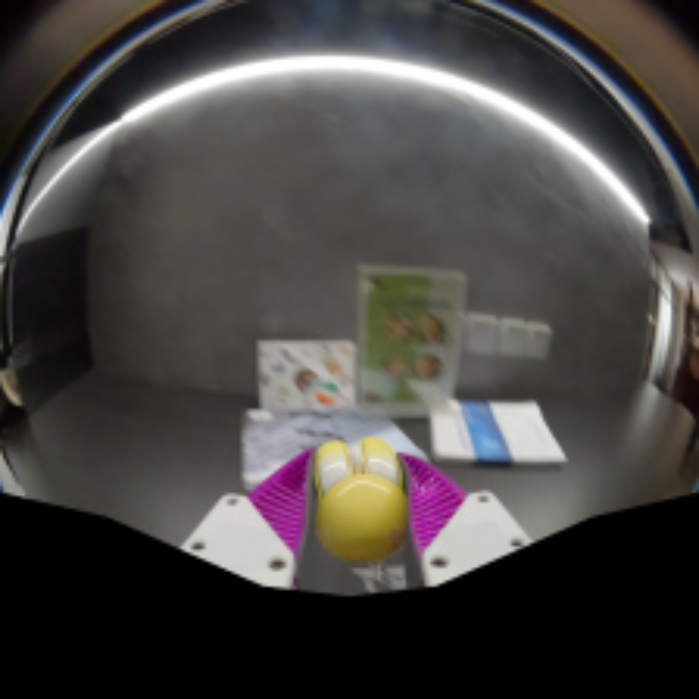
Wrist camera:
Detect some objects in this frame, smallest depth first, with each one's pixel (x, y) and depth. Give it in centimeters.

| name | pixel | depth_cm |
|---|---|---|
| white and blue booklet | [469, 432] | 50.4 |
| green framed picture | [410, 319] | 53.9 |
| white patterned card | [294, 376] | 59.4 |
| white wall socket | [482, 332] | 62.6 |
| white wall socket | [513, 335] | 63.0 |
| white wall socket | [538, 335] | 63.3 |

